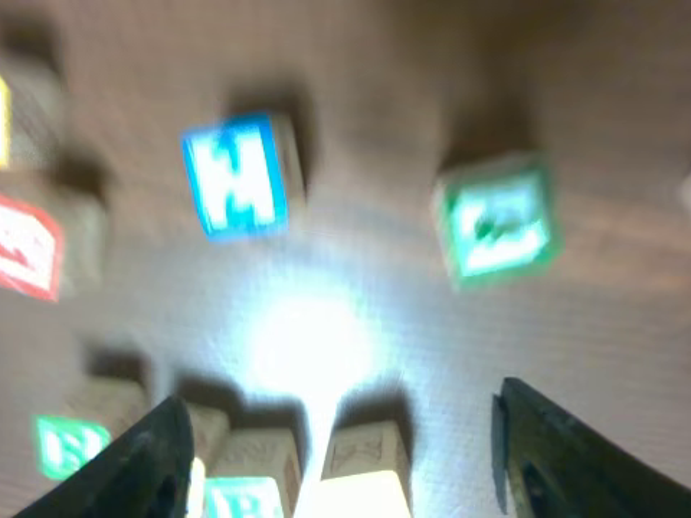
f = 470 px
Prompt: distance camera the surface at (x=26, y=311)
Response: 20.5 cm

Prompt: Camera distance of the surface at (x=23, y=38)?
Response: 17.4 cm

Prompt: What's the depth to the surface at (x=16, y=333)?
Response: 20.9 cm

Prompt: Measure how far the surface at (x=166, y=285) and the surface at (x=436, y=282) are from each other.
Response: 11.1 cm

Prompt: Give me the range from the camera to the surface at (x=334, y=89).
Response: 16.7 cm

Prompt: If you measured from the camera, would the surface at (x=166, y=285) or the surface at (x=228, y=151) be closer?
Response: The surface at (x=228, y=151)

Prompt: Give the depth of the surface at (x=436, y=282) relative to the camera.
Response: 18.1 cm

